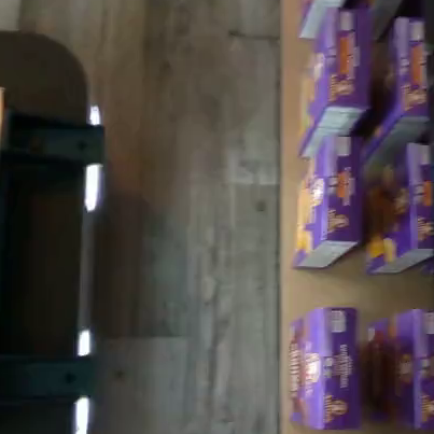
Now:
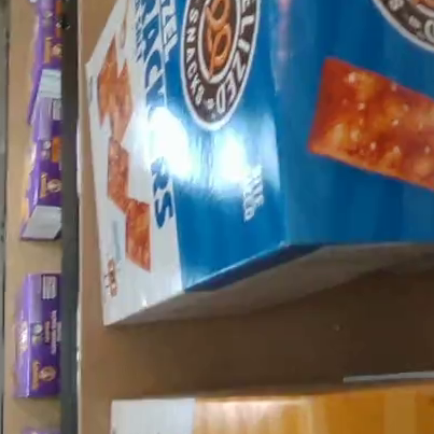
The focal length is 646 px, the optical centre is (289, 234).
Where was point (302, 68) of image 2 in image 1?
out of view
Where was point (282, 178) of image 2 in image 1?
out of view
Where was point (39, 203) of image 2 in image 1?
[327, 238]
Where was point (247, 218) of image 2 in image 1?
out of view
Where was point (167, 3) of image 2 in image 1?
out of view
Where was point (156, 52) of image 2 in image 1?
out of view
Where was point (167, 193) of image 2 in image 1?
out of view
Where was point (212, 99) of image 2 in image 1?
out of view
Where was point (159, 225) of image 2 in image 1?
out of view
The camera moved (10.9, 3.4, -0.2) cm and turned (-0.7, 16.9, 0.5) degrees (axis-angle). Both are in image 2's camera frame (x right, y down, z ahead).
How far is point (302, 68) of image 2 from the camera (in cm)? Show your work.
In image 1: out of view, so can't triangulate
Estimated depth ≈ 15.2 cm
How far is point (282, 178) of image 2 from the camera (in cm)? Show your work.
In image 1: out of view, so can't triangulate
Estimated depth ≈ 14.7 cm
